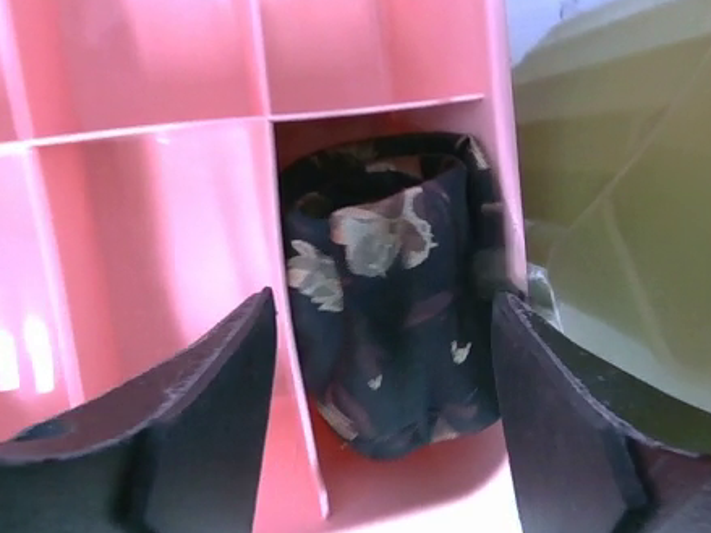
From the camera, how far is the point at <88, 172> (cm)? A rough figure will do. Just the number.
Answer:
20
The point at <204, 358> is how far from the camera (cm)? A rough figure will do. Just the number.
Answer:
11
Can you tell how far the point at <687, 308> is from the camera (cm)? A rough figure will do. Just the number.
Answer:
14
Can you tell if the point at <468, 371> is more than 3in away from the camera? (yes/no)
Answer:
yes
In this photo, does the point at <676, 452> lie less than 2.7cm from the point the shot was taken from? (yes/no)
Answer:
no
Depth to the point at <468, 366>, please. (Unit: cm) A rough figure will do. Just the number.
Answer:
16
